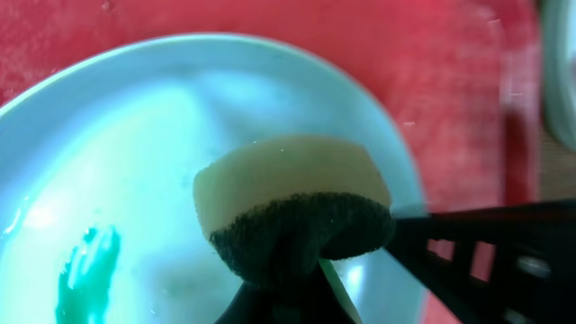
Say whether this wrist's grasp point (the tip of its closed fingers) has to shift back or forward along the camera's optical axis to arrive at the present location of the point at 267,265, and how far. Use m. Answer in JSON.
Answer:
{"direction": "back", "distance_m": 0.026}

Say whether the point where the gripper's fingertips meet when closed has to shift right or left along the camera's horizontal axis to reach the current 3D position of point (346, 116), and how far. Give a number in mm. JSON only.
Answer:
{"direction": "right", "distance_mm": 27}

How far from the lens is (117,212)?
0.308 ft

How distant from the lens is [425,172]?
0.560 feet

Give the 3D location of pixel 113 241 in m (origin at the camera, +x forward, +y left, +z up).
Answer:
(0.094, 0.057, -0.025)

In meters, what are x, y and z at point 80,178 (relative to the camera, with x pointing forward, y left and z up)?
(0.089, 0.065, -0.005)

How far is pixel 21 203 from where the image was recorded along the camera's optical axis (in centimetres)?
8.5

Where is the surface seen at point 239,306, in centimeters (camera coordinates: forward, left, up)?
(6.1, 1.0, -3.0)

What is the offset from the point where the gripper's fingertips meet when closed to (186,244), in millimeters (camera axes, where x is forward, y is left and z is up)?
(7, 35, 5)

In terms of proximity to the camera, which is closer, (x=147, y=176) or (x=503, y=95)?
(x=147, y=176)

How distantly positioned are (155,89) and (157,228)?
0.046 metres

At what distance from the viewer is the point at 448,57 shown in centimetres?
17.6

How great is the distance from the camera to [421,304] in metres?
0.146

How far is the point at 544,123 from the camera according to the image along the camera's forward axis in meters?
0.238

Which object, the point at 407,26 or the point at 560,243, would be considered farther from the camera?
the point at 407,26

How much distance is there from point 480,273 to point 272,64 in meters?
0.118

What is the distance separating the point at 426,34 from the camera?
0.545 ft

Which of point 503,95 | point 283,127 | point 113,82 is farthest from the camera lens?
point 503,95

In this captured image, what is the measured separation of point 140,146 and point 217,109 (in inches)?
1.12

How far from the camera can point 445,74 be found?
175 mm

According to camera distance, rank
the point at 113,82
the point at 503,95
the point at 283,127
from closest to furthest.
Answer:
the point at 113,82, the point at 283,127, the point at 503,95

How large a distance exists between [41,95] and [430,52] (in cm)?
18.2

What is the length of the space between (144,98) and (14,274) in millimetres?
66

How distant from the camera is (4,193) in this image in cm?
8.4

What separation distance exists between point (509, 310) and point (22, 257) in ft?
0.546

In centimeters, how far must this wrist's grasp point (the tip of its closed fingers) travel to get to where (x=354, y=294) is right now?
6.6

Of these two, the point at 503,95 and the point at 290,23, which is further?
the point at 503,95
